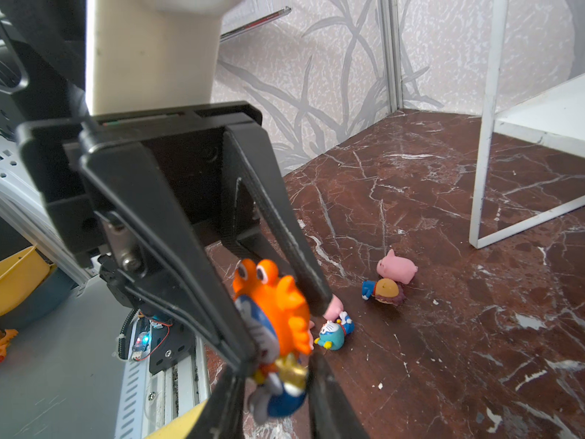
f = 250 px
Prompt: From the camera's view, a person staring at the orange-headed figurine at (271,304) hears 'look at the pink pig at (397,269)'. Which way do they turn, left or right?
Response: right

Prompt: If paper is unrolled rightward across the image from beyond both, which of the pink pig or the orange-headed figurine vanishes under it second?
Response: the pink pig

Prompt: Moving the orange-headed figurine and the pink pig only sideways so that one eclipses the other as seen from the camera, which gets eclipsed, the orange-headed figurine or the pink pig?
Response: the pink pig

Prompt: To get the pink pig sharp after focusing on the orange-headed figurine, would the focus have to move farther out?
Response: yes

